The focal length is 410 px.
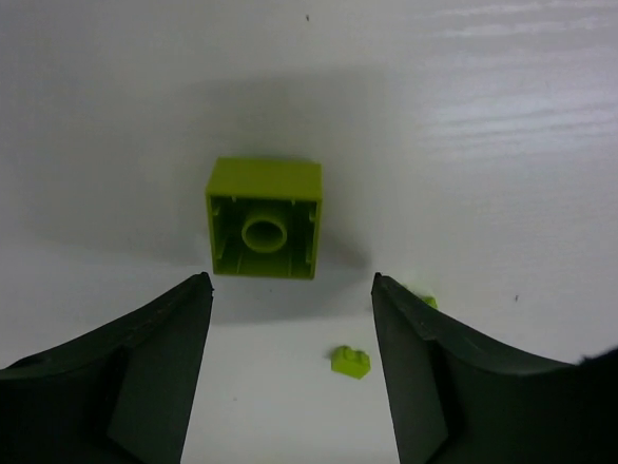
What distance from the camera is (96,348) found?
3.24 inches

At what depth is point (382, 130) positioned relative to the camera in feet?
0.403

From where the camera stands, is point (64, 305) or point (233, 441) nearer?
point (64, 305)

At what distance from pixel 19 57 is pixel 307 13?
79 mm

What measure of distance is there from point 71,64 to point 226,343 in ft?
0.412

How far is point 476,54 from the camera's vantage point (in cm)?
10.9

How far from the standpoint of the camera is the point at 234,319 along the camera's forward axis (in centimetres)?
17.7

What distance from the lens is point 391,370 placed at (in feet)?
0.385

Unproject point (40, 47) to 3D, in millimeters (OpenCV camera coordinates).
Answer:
(-72, -49, 109)

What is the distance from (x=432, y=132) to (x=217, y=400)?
175mm

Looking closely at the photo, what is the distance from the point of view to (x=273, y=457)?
0.260 meters

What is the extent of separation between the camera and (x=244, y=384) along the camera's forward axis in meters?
0.208

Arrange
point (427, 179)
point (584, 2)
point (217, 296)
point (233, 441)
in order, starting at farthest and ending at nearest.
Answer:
point (233, 441)
point (217, 296)
point (427, 179)
point (584, 2)

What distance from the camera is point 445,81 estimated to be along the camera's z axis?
0.373ft

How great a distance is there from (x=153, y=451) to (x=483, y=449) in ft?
0.237

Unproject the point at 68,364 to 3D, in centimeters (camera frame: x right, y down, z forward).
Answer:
(-4.2, 2.3, 7.1)

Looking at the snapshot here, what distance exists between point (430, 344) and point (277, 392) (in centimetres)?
14.9

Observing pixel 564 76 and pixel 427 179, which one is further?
pixel 427 179

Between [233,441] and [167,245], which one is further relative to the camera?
[233,441]

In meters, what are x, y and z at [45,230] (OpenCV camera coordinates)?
(-0.095, -0.001, 0.148)

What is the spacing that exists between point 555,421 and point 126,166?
0.421 ft

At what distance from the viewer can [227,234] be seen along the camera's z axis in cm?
12.9

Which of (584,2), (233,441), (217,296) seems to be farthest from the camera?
(233,441)
